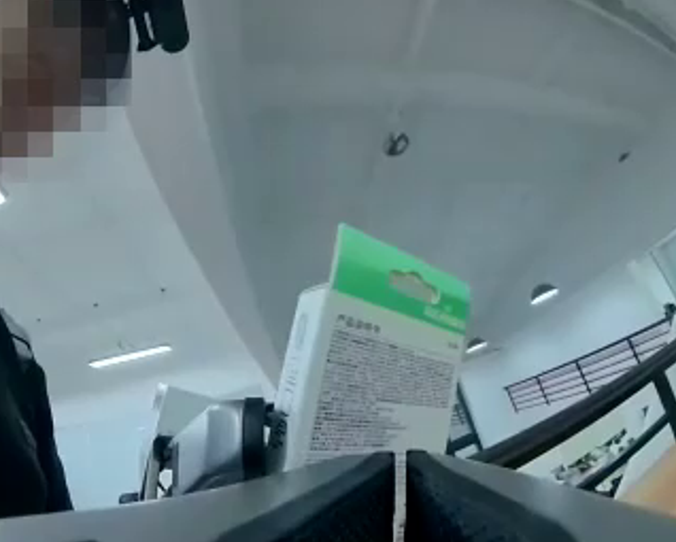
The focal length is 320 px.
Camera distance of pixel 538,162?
354.5 cm
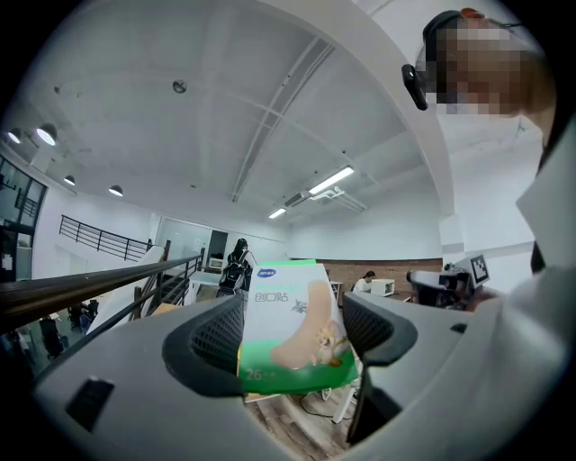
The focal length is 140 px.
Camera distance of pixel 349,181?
317.2 cm
